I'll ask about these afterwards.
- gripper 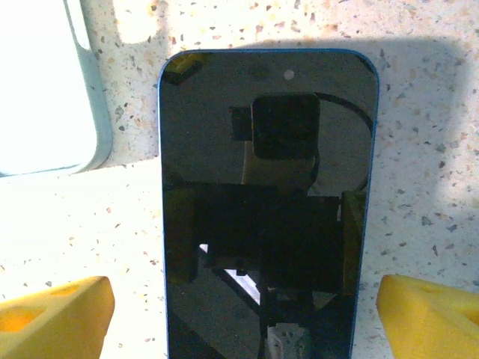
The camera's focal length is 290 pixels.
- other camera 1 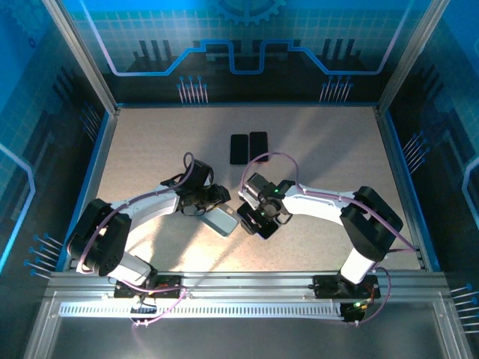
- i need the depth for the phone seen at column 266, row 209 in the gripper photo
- Roughly 10.4 cm from the viewpoint.
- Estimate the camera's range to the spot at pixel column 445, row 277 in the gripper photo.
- I'd say 11.0 cm.
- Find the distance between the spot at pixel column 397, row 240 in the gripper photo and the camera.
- About 10.9 cm from the camera.
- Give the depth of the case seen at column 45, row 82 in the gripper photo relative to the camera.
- Maybe 10.8 cm.
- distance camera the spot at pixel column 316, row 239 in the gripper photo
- The depth is 10.5 cm.
